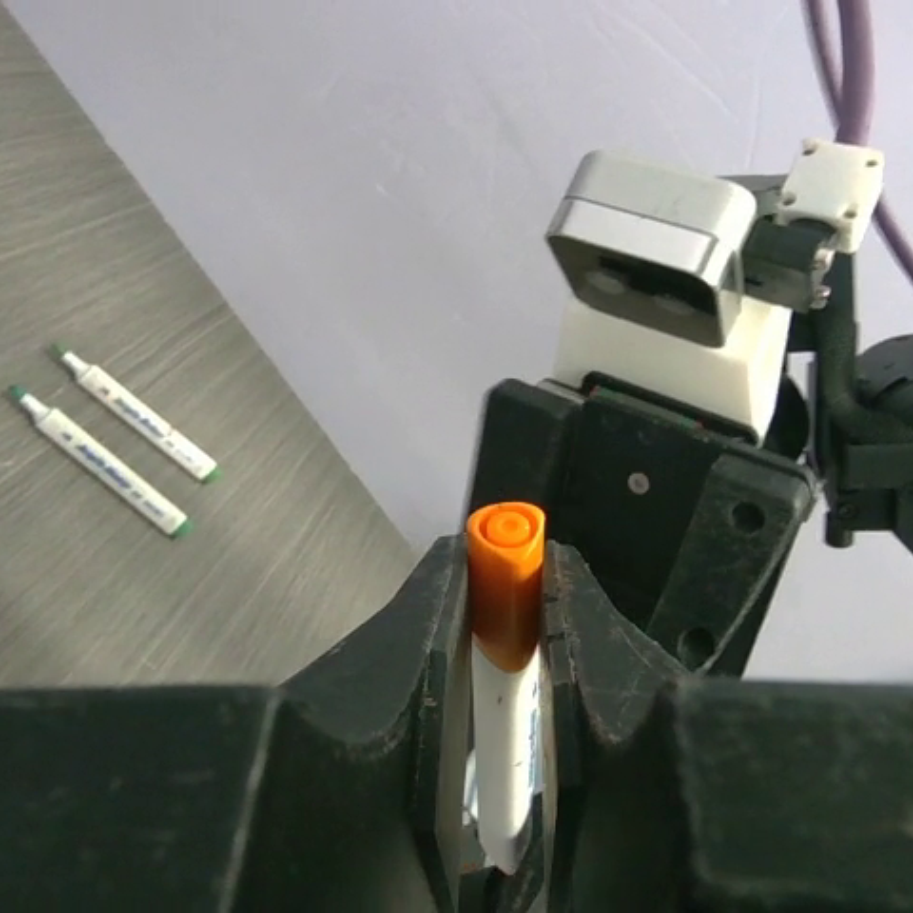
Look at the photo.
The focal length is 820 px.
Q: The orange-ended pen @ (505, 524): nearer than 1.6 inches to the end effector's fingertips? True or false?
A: True.
